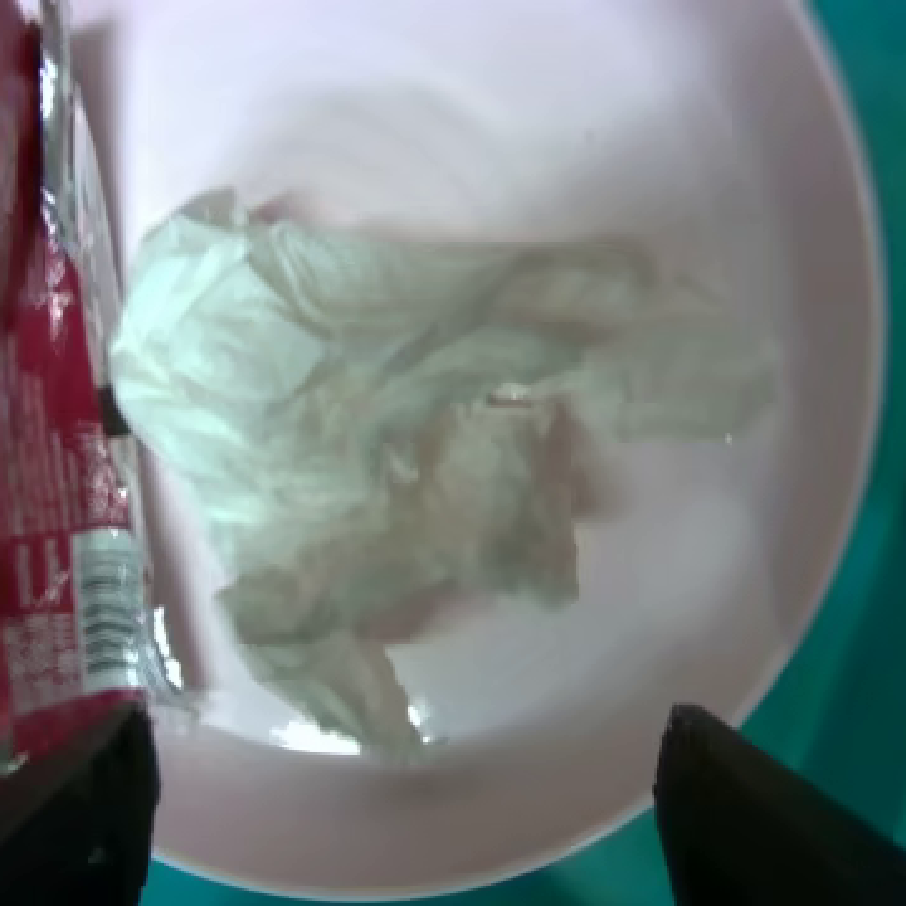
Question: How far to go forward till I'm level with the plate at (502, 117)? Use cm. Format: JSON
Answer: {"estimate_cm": 6.8}

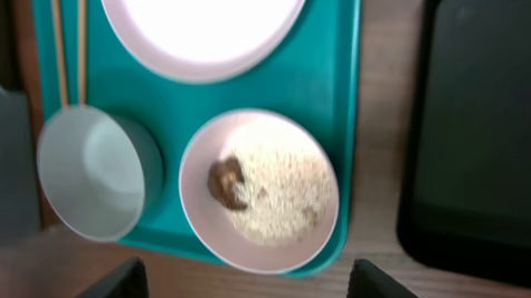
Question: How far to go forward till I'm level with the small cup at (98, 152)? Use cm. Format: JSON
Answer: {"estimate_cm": 25.2}

